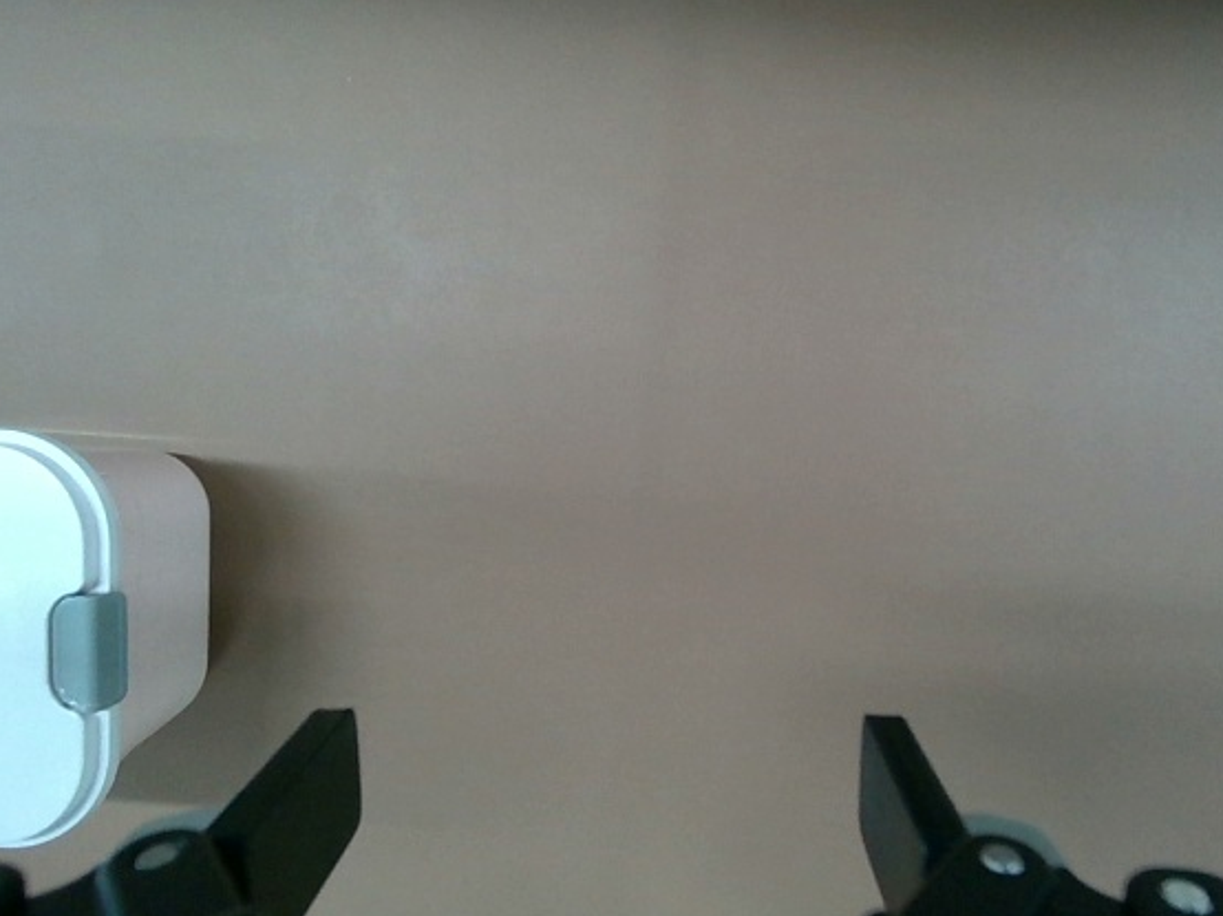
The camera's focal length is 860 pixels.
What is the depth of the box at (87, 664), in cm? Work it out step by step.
Physical span ≈ 20.4 cm
Endpoints: (87, 451), (87, 815)
Apparent span = 815 - 451 = 364 px
Distance = focal length * physical span / apparent span = 860 * 20.4 / 364 = 48.2 cm
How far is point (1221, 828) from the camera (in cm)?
59.0
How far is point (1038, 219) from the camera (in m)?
0.57
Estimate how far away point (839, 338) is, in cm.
58.4
